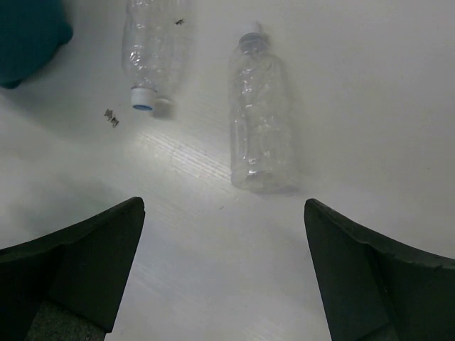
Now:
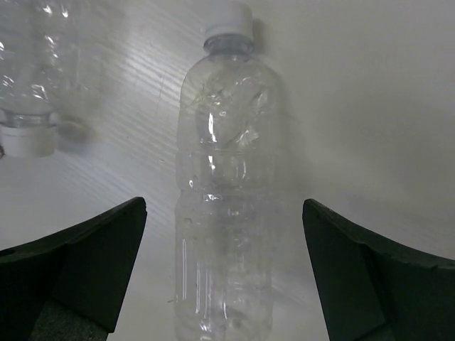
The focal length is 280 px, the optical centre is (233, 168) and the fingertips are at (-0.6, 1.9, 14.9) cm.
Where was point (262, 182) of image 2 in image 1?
[277, 116]
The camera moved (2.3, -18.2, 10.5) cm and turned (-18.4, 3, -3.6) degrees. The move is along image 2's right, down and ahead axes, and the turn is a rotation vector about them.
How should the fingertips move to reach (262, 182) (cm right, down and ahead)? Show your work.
Same point in image 1: (277, 116)
Lens distortion: small
Corrected for the turn = (277, 116) rotated by (18.4, -3, 3.6) degrees = (273, 17)
Disparity in y = 17 - 182 = -165 px
Pixels from centre = 17 - 168 = -151 px
Depth = (focal length × move down - pixels from centre × move ahead) / disparity = (280 × (-18.2) - (-151) × 10.5) / (-165) = (-5096 - (-1585.5)) / (-165) = -3510.5 / (-165) = 21.3 cm
Right of the camera = (x - centre x) × depth / focal length = (262 - 233) × 21.3 / 280 = 2.2 cm
Down from the camera = (y - centre y) × depth / focal length = (182 - 168) × 21.3 / 280 = 1.1 cm
Offset = (right, down, depth) - fingertips = (2.2, 1.1, 21.3) - (-0.6, 1.9, 14.9) = (2.8, -0.8, 6.4) cm
Between the fingers? no
